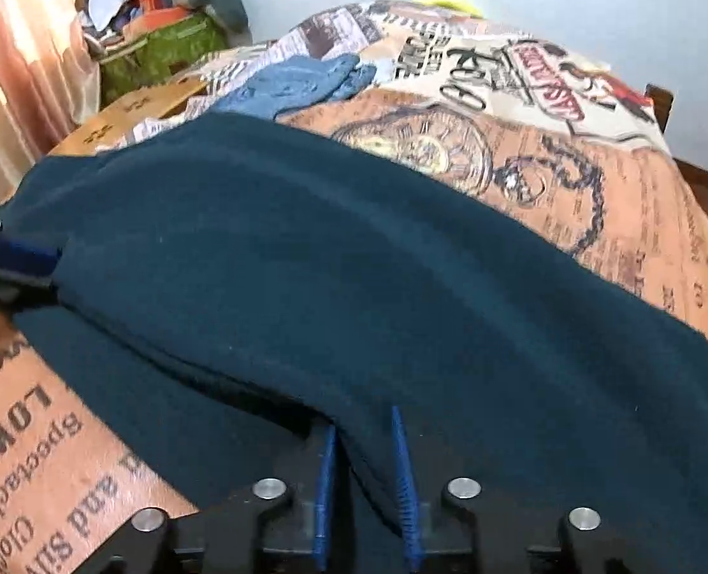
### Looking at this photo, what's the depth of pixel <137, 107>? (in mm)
764 mm.

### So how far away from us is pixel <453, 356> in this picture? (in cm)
13.8 cm.

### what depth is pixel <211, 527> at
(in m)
0.061 m.

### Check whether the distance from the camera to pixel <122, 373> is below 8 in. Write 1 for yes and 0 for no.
1

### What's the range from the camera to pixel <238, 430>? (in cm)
10.9 cm.

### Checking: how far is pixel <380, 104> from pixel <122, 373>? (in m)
0.334 m.

